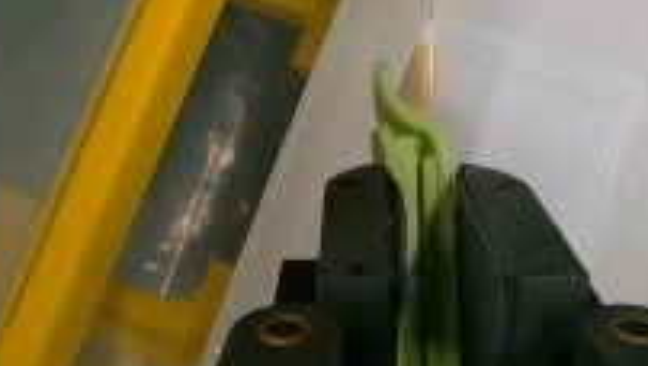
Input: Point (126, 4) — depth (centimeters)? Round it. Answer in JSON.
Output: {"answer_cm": 12}
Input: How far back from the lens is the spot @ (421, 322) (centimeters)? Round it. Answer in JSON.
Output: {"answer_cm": 10}
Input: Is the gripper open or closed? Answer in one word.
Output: Closed
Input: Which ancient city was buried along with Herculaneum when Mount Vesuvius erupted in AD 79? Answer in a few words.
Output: Pompeii
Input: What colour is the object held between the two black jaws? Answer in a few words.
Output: Light green
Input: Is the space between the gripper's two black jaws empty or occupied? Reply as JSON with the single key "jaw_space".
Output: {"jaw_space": "occupied"}
